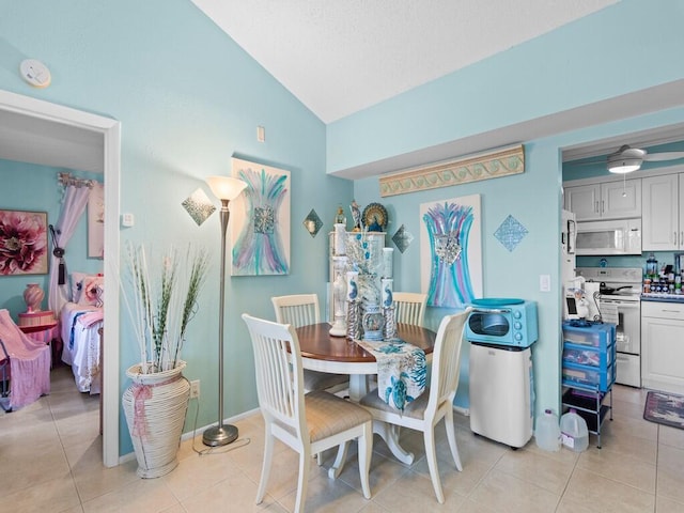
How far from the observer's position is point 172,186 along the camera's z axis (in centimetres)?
242

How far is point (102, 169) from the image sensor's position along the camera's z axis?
4191mm

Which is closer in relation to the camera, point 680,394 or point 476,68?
point 476,68

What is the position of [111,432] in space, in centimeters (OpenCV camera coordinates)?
(-145, 111, 214)

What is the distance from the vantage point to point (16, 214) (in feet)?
12.6

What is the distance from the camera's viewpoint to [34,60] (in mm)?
1862

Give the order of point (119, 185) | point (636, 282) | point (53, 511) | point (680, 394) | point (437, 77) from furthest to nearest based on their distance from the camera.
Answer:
point (636, 282) > point (680, 394) > point (437, 77) > point (119, 185) > point (53, 511)

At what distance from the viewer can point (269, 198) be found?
296cm

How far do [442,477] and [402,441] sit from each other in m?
0.43

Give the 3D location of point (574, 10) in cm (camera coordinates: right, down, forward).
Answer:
(131, -139, 192)

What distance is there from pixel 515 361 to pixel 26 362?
400 cm

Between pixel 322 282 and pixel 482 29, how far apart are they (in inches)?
95.7

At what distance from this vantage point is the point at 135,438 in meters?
2.00

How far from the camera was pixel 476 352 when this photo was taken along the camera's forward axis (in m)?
2.45

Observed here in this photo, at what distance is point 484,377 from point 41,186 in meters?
5.12

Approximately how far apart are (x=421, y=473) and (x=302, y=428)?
0.95 m

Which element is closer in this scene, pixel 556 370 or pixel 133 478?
pixel 133 478

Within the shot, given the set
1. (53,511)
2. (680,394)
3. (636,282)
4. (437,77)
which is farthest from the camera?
(636,282)

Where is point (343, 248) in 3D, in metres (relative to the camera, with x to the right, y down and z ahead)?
(0.01, -0.05, 2.21)

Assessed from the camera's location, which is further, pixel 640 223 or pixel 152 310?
pixel 640 223

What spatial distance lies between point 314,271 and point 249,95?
1.69 metres

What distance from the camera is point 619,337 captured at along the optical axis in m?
3.46

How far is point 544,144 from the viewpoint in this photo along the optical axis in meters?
2.48
